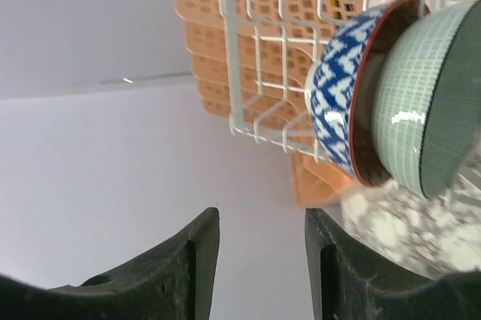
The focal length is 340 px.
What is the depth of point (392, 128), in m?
0.166
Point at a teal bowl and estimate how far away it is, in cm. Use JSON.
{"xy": [435, 93], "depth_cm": 15.1}
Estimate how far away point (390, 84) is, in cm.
16.5
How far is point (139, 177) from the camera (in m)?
0.726
